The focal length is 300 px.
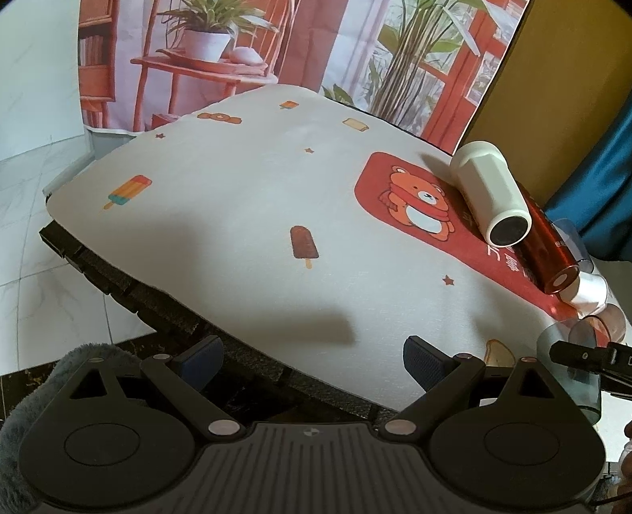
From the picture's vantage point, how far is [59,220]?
18.4 cm

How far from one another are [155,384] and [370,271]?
0.654 feet

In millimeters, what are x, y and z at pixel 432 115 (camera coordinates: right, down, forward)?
(297, -363, 663)

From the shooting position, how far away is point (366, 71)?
623mm

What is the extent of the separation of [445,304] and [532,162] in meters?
0.562

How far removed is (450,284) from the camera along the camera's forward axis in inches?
10.51

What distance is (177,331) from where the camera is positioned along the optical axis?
171 millimetres

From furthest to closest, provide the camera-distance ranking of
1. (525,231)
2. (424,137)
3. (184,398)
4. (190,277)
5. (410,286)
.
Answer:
1. (424,137)
2. (525,231)
3. (410,286)
4. (190,277)
5. (184,398)

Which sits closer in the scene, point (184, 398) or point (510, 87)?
point (184, 398)

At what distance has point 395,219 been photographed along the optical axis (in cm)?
30.9

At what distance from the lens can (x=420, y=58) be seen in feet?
1.866

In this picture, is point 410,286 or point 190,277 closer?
point 190,277

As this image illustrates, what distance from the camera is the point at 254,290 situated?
0.202 meters

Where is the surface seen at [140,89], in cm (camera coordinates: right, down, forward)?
(-53.0, -51.7, 69.3)

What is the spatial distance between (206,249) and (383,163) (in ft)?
0.924

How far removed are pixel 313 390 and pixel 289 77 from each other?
0.735 metres

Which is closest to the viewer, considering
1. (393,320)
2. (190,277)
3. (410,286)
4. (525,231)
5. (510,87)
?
(190,277)

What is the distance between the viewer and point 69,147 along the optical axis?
975 mm

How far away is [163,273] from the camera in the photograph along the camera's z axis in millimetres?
189

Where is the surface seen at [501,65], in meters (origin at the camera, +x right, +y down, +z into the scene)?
(0.457, -0.477, 0.518)

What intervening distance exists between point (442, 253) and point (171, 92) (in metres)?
0.837

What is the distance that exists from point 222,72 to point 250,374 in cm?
77.1
